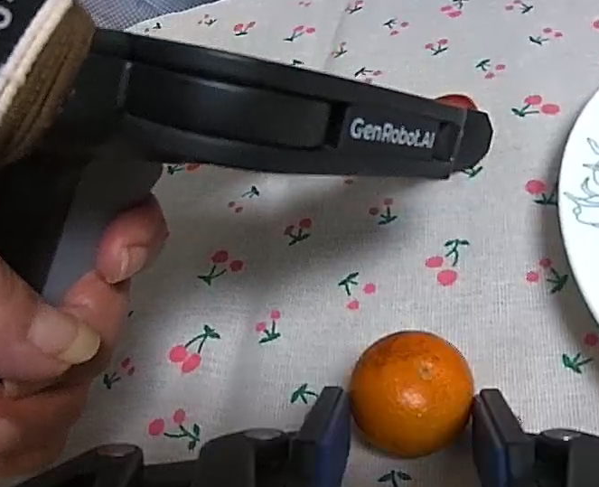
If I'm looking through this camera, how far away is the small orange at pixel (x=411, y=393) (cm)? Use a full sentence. The distance from the camera to the small orange at pixel (x=411, y=393) comes out to 13.6 cm.
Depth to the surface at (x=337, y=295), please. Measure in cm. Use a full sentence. Looking through the camera, the surface at (x=337, y=295) is about 21.5 cm away.
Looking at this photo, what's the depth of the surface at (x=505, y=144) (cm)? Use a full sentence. The distance between the lens and the surface at (x=505, y=144) is 23.4 cm.
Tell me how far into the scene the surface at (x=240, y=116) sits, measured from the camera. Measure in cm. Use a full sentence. The distance from the camera to the surface at (x=240, y=116) comes out to 12.3 cm.
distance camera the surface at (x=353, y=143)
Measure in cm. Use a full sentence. The z-distance from the camera to the surface at (x=353, y=143) is 13.5 cm.
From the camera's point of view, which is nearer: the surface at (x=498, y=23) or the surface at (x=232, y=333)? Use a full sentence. Looking at the surface at (x=498, y=23) and the surface at (x=232, y=333), the camera sits closer to the surface at (x=232, y=333).
